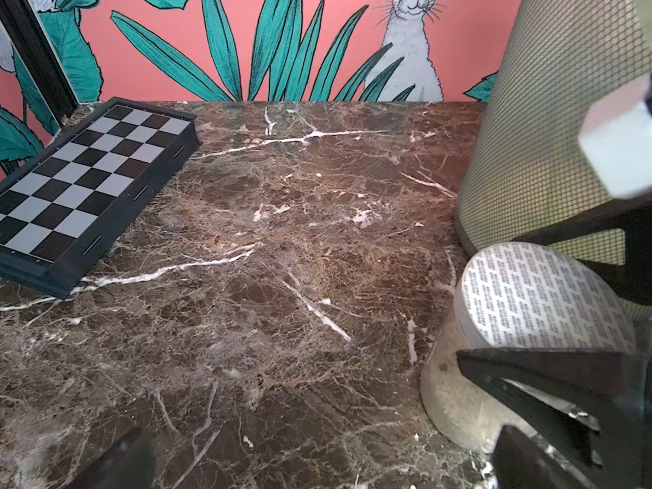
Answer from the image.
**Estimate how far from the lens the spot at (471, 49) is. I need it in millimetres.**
Depth: 555 mm.

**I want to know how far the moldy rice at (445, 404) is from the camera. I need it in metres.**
0.233 m.

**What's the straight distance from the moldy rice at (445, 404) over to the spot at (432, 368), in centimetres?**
My estimate is 2.2 cm.

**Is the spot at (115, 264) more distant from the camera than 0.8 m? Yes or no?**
No

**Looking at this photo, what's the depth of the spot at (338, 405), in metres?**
0.266 m, roughly.

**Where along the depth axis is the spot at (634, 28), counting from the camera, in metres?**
About 0.187 m.

